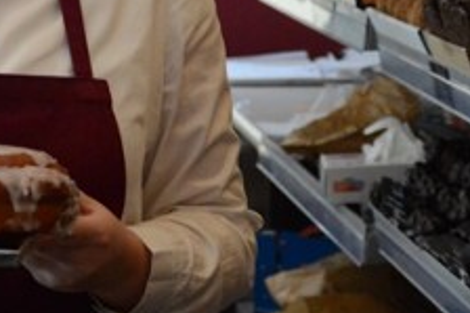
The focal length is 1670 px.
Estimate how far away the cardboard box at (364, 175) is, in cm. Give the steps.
Edge pixels: (317, 168), (413, 165)
Actual span ≈ 19.5 cm
Span in pixels = sqrt((413 - 317)^2 + (168 - 165)^2) = 96 px
Distance from the camera = focal length * actual span / span in pixels = 1670 * 19.5 / 96 = 339.2 cm
